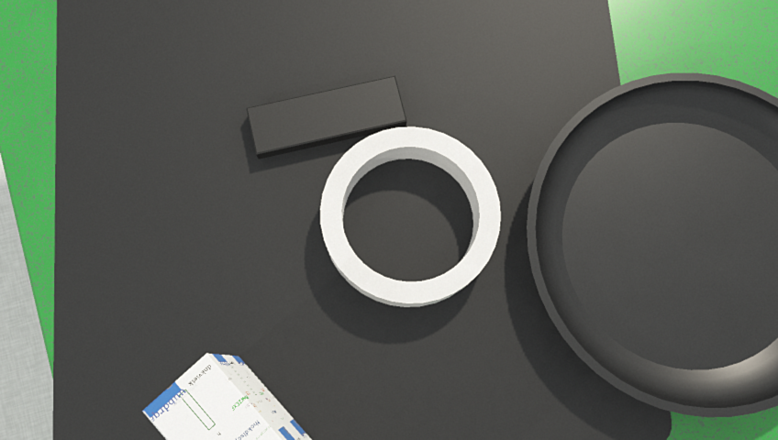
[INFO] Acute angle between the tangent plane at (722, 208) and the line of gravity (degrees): 90
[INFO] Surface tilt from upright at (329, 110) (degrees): 90
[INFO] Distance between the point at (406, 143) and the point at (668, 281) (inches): 7
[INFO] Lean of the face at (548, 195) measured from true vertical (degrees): 51
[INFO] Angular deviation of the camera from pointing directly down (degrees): 12
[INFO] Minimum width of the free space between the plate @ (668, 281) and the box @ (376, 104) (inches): 3
